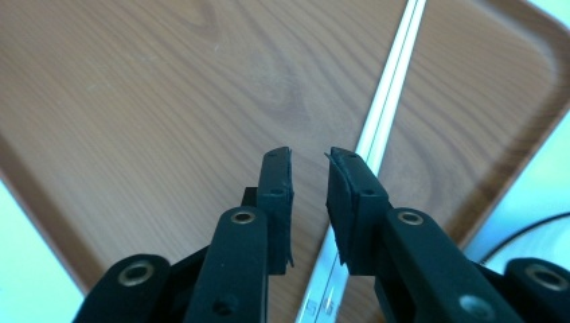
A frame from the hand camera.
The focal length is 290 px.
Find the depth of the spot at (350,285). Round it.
About 13 centimetres.
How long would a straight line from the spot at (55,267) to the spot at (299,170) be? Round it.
About 12 centimetres.
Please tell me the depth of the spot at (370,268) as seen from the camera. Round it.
About 8 centimetres.
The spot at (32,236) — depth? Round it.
About 13 centimetres.
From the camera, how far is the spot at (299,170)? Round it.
About 14 centimetres.
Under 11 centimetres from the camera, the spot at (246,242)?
Yes.
